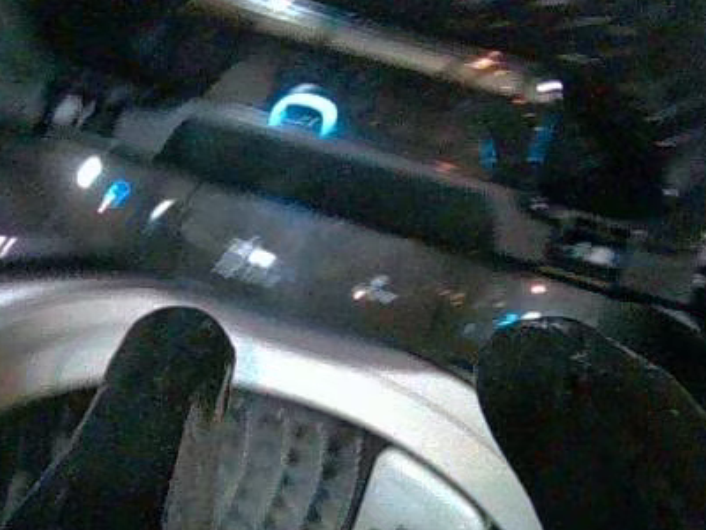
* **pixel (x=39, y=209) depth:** 18.7 inches.
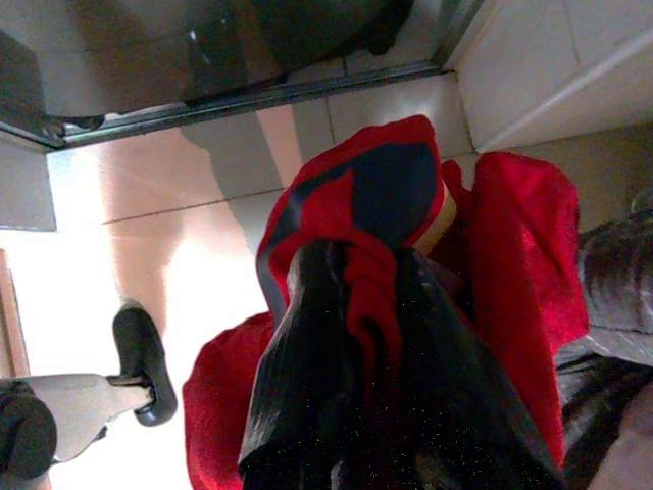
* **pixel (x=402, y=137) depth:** 4.2 inches.
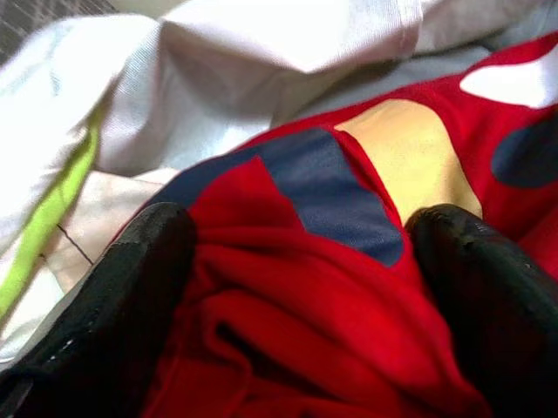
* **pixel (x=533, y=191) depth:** 4.1 inches.
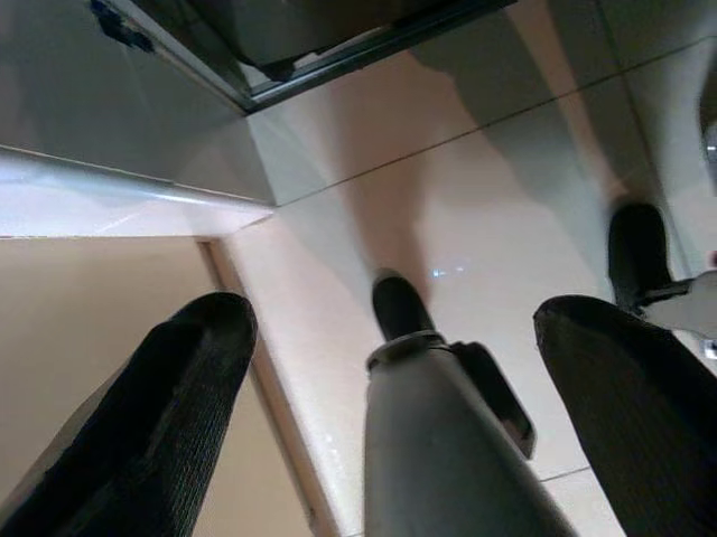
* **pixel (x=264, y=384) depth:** 26.5 inches.
